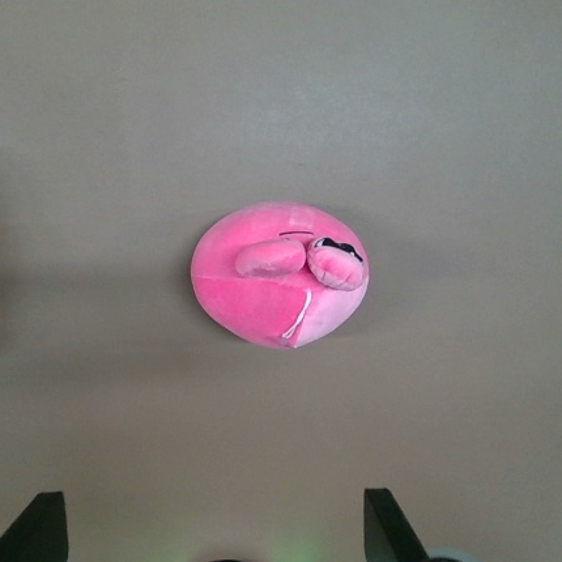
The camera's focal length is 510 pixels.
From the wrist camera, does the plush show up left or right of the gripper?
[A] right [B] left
[A] right
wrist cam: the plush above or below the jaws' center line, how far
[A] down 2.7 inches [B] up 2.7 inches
[B] up 2.7 inches
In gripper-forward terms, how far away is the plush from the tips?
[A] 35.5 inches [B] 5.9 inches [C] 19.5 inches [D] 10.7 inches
[D] 10.7 inches
